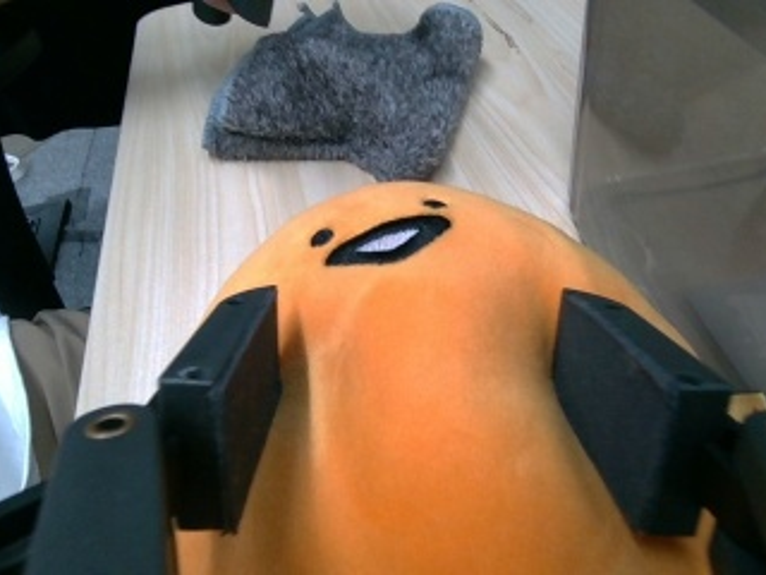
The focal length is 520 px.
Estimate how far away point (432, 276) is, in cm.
11.1
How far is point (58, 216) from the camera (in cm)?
135.8
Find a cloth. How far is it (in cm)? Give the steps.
Location: (338, 92)
Endpoints: (236, 69), (464, 98)
Size in pixels = √((464 - 236)² + (98 - 69)²) = 230 px
Real size ≈ 12.6 cm
Depth = focal length × real size / size in pixels = 520 × 12.6 / 230 = 28.5 cm
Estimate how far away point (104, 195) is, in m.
1.419
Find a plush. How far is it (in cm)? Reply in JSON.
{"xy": [427, 475], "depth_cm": 8.4}
